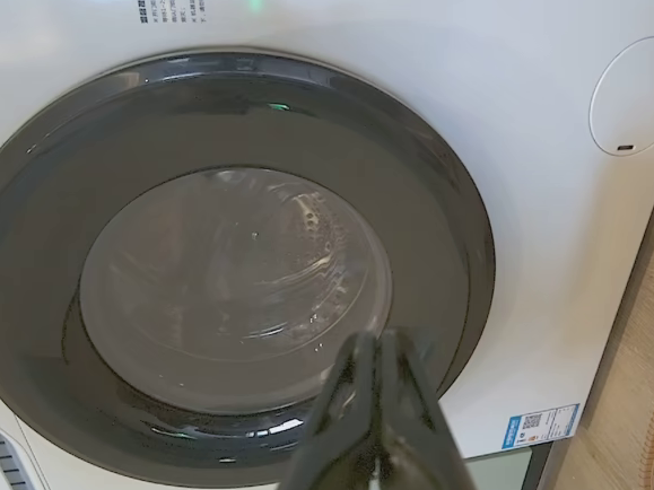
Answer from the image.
Could you estimate how far the point at <517, 410> is from the camera? Answer in a sentence. Answer: The z-distance from the camera to the point at <517, 410> is 710 millimeters.
Does the point at <219, 378> or the point at <119, 166> sit farther from the camera? Answer in a sentence. Answer: In terms of distance to the camera, between the point at <219, 378> and the point at <119, 166> the larger belongs to the point at <219, 378>.
Which has the larger distance to the camera, the point at <572, 140> or the point at <156, 119>? Answer in a sentence. Answer: Between the point at <572, 140> and the point at <156, 119>, the object deeper in the scene is the point at <572, 140>.
Range to the point at <473, 299>? Answer in a sentence. Answer: By my estimate, the point at <473, 299> is 557 millimeters from the camera.
